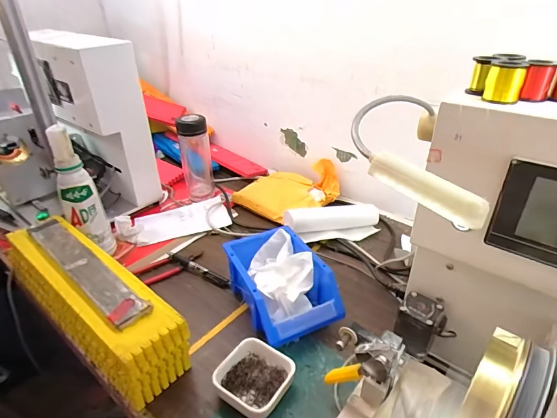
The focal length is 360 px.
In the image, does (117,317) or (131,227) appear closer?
(117,317)

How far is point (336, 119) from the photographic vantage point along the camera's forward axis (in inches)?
31.31

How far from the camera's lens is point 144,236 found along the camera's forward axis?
2.359 feet

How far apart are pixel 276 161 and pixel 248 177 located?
8.8cm

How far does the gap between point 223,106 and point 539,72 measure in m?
0.797

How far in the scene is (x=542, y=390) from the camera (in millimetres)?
235

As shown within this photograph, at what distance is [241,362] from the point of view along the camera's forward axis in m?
0.471

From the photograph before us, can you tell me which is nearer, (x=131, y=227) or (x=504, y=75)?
(x=504, y=75)

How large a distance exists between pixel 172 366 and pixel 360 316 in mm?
285

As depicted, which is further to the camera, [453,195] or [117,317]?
[117,317]

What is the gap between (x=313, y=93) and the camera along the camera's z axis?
81.2 cm

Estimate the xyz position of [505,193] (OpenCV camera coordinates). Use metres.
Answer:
(0.192, -0.013, 0.306)

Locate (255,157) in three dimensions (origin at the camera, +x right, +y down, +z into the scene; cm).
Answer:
(-6.3, -14.0, 99.4)

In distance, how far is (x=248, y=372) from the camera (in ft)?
1.510

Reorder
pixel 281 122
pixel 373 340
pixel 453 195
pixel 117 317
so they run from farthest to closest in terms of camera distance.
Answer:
pixel 281 122
pixel 117 317
pixel 373 340
pixel 453 195

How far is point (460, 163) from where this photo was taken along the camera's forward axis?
0.326m

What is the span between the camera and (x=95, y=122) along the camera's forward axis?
0.670 m

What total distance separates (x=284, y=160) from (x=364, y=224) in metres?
0.294

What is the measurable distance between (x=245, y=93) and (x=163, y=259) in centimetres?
47.8

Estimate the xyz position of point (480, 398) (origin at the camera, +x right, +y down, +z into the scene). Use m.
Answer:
(0.138, 0.130, 0.248)

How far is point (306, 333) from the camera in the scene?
0.498 m

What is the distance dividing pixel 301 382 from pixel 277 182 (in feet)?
1.579

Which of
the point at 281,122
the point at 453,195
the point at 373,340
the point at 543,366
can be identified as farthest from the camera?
the point at 281,122
